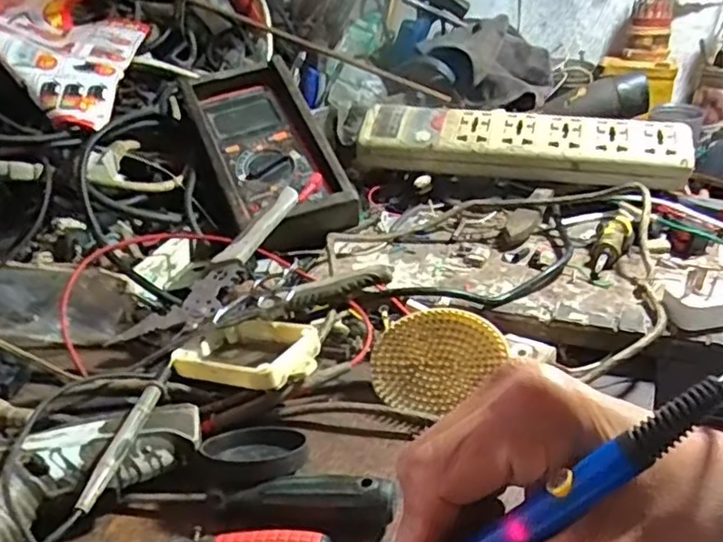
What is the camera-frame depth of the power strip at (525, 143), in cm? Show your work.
Edge pixels: (357, 135), (694, 158)
Physical size across the view ≈ 33.8 cm
Size in the image = sqrt((694 - 357)^2 + (158 - 135)^2) = 338 px
Focal length ≈ 640 px
Depth = focal length * physical size / size in the image = 640 * 33.8 / 338 = 64.0 cm
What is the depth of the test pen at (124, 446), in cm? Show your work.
Edge pixels: (171, 365), (78, 512)
Physical size across the view ≈ 9.4 cm
Size in the image = sqrt((171 - 78)^2 + (512 - 365)^2) = 174 px
Depth = focal length * physical size / size in the image = 640 * 9.4 / 174 = 34.6 cm
